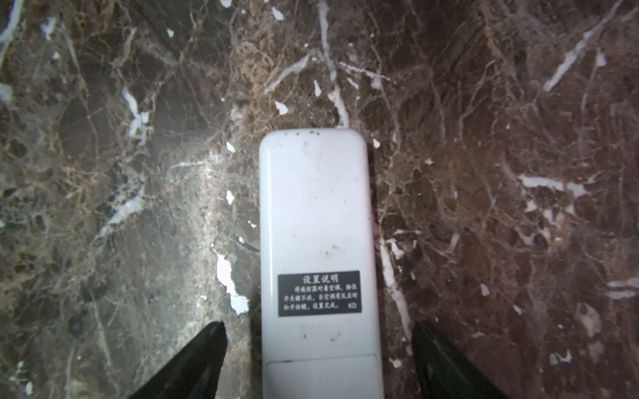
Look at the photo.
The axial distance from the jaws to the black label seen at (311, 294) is 1.2 cm.
